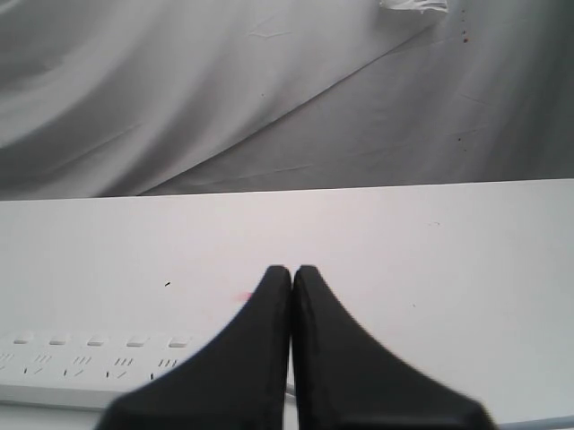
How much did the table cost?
The photo can't show what the table cost.

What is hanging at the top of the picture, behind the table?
It is a grey sheet of fabric or tarp-like material.

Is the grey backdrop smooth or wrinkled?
It is wrinkled, with visible folds on the left side.

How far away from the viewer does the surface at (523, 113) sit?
Around 108.4 cm.

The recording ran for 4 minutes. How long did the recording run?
4 minutes

